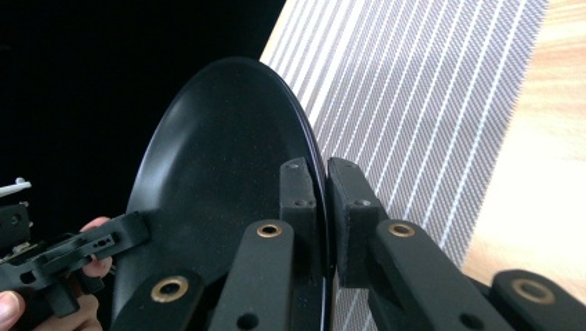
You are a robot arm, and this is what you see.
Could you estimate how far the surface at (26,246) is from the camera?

~24.5 cm

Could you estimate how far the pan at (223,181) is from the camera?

~18.2 cm

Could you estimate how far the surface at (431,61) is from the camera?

~21.0 cm

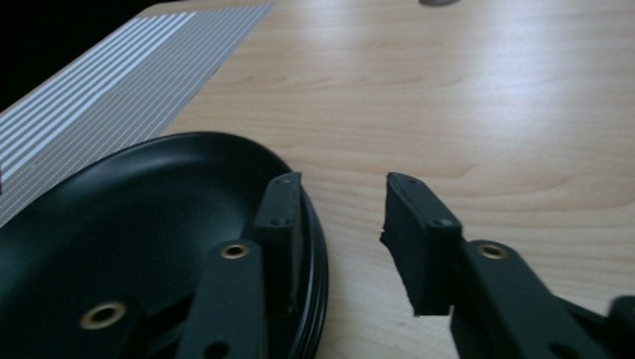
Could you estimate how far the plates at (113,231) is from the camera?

~21.2 cm

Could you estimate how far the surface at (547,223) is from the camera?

~17.5 cm

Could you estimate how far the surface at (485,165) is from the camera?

~20.9 cm

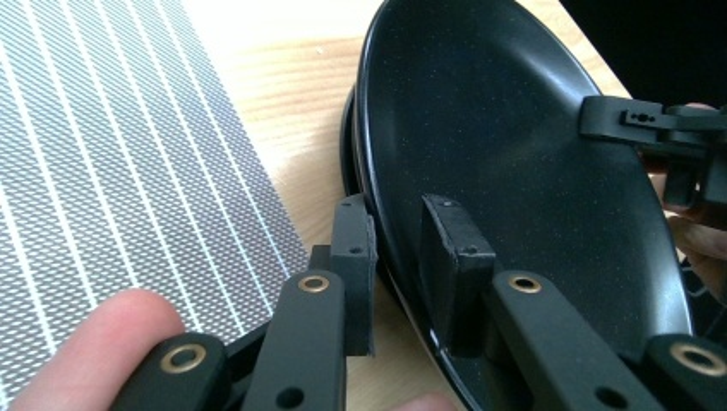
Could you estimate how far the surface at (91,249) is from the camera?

~12.6 cm

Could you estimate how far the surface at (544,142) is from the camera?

~20.9 cm

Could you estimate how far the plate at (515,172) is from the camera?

~19.2 cm

